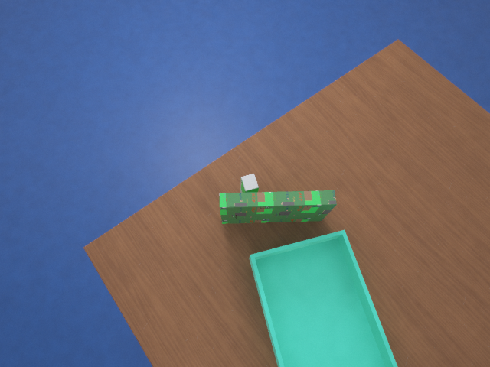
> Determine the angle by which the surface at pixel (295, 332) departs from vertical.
Approximately 90°
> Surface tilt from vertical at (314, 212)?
Approximately 0°
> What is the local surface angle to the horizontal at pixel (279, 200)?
Approximately 0°
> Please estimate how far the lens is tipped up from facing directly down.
Approximately 22°
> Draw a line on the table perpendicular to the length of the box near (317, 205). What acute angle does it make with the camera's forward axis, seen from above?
Approximately 2°
